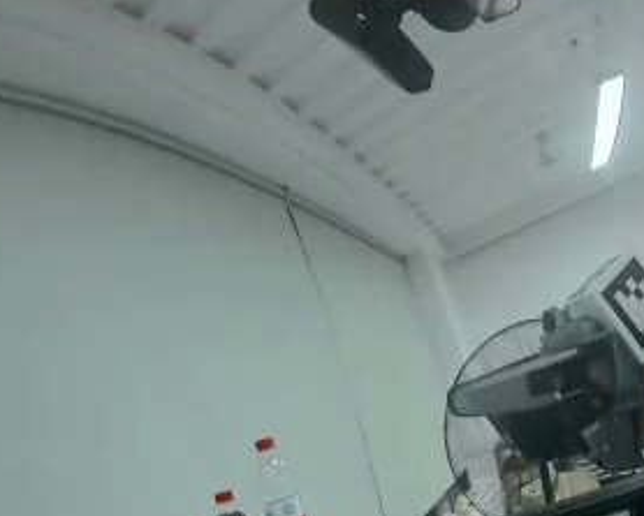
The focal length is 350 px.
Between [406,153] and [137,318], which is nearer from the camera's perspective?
[137,318]

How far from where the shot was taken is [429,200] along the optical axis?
334.8 centimetres

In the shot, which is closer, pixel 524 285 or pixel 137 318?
pixel 137 318

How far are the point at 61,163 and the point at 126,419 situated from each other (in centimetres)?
78.5

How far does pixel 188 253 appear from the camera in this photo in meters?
1.14

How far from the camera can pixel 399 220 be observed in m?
2.98

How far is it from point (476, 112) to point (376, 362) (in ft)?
6.22

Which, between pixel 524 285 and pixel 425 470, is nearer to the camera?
pixel 425 470

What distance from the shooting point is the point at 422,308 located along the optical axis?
3.17 m

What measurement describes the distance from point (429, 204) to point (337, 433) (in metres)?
2.62

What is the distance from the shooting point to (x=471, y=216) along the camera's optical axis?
12.286 ft

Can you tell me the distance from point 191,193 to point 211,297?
452 mm

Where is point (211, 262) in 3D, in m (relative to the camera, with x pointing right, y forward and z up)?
(-0.379, 1.204, -0.005)

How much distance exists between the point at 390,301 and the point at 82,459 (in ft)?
7.16

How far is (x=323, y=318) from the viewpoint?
64.01 inches

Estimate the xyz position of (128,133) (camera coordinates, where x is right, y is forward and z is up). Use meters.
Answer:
(-0.682, 1.223, 0.504)

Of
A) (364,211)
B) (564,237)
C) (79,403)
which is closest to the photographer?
(79,403)

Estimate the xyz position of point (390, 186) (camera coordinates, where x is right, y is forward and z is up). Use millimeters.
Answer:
(557, 3023, 595)

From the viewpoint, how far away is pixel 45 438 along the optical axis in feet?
1.65

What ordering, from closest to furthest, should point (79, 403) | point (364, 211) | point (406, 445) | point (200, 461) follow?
point (79, 403) → point (200, 461) → point (406, 445) → point (364, 211)

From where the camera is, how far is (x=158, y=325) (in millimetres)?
887

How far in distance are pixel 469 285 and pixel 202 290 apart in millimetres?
3443

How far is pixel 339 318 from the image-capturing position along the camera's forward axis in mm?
1752
